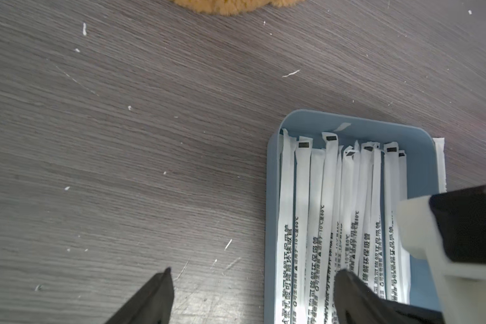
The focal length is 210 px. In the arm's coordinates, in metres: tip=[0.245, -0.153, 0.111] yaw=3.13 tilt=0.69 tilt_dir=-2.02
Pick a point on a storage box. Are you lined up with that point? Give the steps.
Storage box: pixel (304, 123)
Spot straight below the gripper: (210, 243)
Offset right in the picture ~ 0.081 m
Offset up in the picture ~ 0.103 m
Picture right, in the arm's axes = (cos(yaw), sin(yaw)) = (cos(3.13), sin(3.13)) = (-1.000, 0.012)
Picture up, in the arm's axes = (-sin(yaw), cos(yaw)) = (-0.012, -1.000)
Move = offset right * picture right + offset up * picture up = 0.081 * (-1.000, 0.012) + 0.103 * (-0.012, -1.000) = (-0.082, -0.102) m
Goal = tip + move = (0.245, -0.153) + (-0.082, -0.102) = (0.163, -0.255) m
Length of the move = sqrt((-0.082)**2 + (-0.102)**2) = 0.131 m
Lined up (within 0.02 m)? 0.131 >= 0.02, so no
